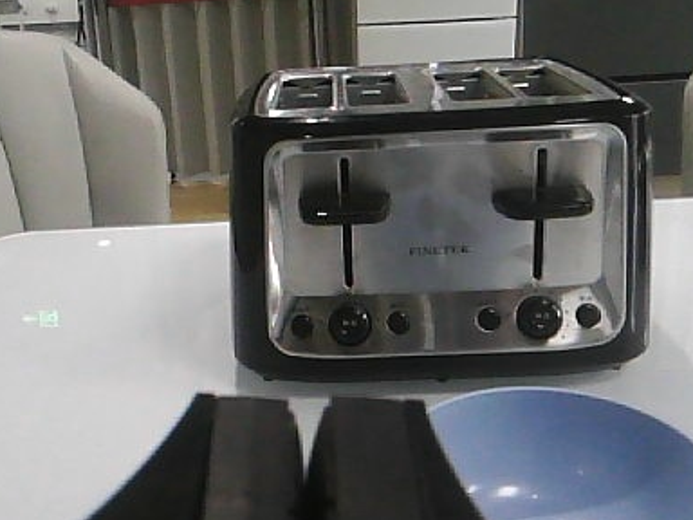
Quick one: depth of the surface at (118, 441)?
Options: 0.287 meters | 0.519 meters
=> 0.519 meters
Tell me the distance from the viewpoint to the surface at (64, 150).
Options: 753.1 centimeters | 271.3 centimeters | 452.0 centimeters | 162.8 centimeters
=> 162.8 centimeters
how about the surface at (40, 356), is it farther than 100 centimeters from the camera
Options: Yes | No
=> No
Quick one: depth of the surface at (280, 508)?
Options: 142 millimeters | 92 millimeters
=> 92 millimeters
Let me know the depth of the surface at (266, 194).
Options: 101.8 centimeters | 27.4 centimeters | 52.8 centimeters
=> 52.8 centimeters
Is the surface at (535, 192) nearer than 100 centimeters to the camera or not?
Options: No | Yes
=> Yes
